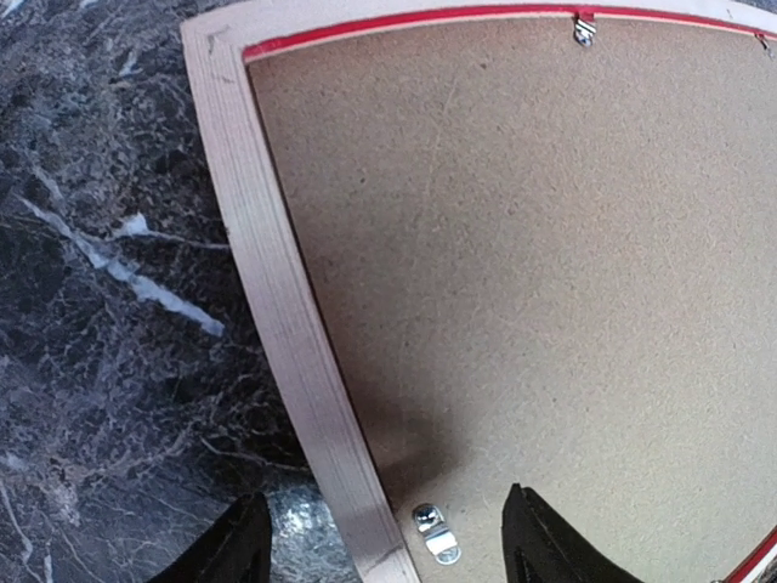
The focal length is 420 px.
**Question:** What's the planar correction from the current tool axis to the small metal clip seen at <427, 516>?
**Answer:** right: 0.014 meters, down: 0.027 meters

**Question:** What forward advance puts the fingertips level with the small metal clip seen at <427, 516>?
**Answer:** approximately 0.018 meters

